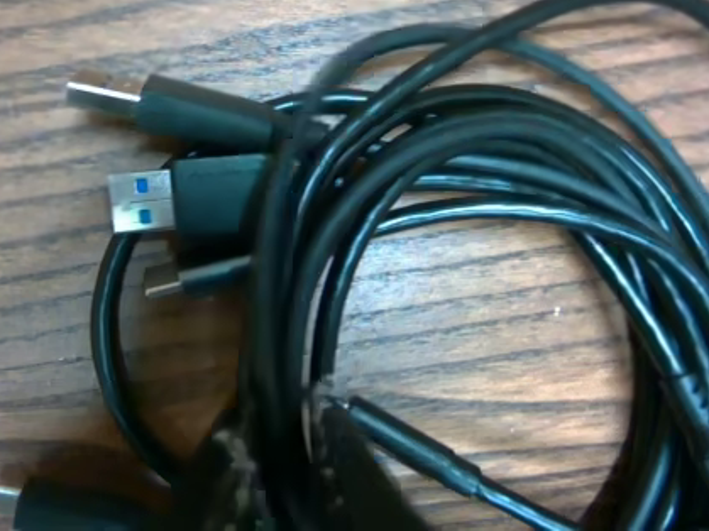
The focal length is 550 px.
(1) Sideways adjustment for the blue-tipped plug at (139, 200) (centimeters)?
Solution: left: 2.9
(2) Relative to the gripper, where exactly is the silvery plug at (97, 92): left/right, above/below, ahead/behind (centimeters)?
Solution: left: 3.9, up: 4.8 and forward: 4.2
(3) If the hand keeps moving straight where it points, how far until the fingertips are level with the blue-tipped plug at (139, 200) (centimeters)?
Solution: 2.8
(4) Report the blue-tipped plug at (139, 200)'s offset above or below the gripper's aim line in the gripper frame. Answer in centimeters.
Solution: up: 3.0
